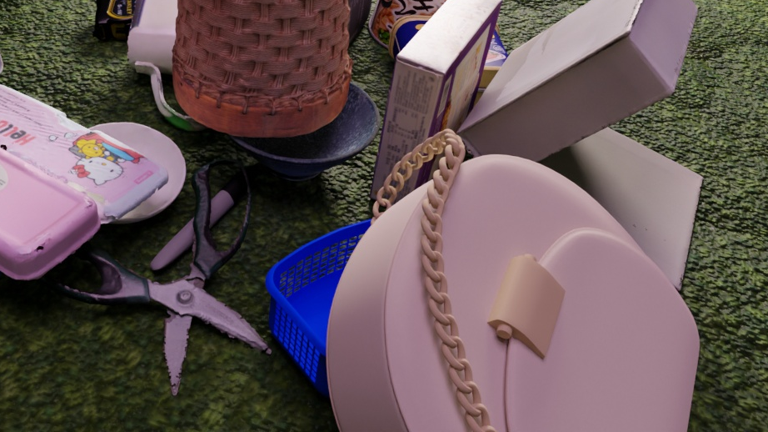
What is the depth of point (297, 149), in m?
0.629
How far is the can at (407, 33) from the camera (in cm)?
77.5
